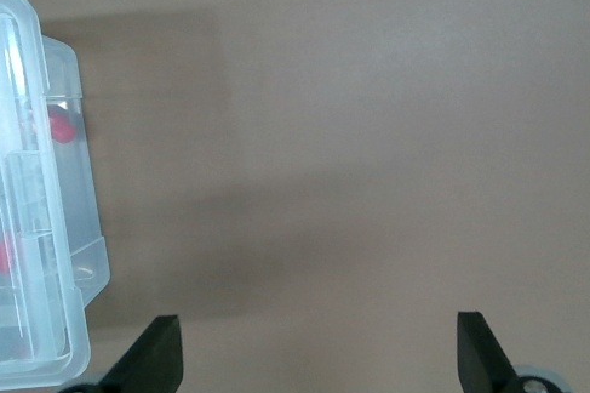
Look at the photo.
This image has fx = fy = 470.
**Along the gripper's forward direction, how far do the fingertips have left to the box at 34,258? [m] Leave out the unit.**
0.307

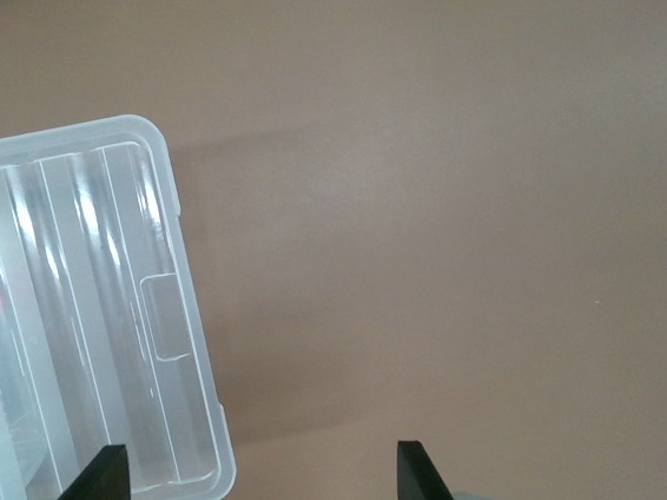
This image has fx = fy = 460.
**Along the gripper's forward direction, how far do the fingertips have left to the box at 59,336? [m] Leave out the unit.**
0.310

